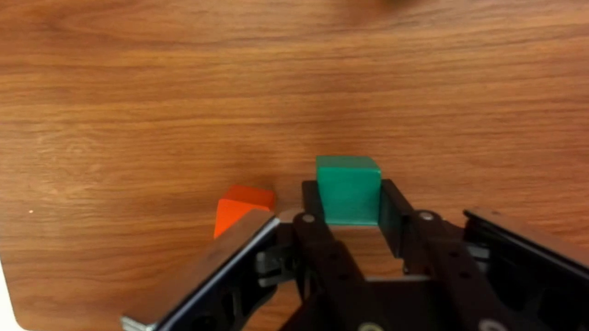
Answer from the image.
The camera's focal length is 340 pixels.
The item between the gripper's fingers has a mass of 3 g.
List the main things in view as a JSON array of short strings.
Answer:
["green block", "orange block", "black gripper", "wooden tabletop"]
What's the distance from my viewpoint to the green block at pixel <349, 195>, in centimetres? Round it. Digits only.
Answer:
16
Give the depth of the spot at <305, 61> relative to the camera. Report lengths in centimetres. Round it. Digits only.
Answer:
20
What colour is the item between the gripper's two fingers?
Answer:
Green
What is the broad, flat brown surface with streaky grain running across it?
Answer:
It is a wood-grain tabletop.
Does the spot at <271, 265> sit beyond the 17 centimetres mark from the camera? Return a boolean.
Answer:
False
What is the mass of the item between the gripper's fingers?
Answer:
3 g
